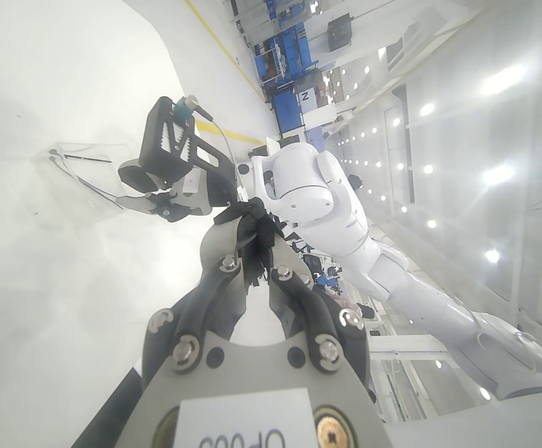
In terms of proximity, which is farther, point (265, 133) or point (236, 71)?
point (265, 133)

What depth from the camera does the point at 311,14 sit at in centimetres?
410.5

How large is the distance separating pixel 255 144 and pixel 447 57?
4.282 meters

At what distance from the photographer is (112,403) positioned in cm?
23.7

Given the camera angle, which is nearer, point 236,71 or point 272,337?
point 272,337

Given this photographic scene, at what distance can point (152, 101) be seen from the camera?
408 mm

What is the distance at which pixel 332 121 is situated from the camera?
19.251 ft

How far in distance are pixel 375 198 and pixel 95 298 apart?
7090mm

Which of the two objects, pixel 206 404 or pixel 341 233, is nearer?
pixel 206 404

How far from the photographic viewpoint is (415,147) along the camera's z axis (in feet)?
15.748

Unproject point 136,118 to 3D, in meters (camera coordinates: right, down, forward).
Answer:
(-0.237, -0.199, 0.360)

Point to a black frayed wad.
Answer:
[264,237]

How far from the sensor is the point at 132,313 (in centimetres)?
28.4

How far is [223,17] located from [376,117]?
4.918m

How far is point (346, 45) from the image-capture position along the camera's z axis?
14.471 ft

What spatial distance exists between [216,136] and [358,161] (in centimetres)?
555.0

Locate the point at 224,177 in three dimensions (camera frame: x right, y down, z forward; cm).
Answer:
(-4.2, -5.2, 21.7)

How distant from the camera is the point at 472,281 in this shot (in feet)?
13.432
